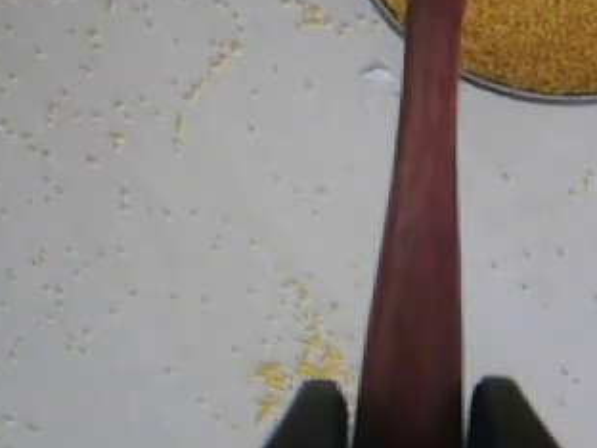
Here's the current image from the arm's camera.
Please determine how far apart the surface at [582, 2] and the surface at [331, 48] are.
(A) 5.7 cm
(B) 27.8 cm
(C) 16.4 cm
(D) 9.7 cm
D

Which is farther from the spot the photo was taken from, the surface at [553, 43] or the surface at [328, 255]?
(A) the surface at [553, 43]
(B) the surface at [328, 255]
B

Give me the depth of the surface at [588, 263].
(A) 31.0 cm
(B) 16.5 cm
A

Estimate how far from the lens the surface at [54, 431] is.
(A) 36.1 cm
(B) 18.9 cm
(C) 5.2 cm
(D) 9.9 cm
A

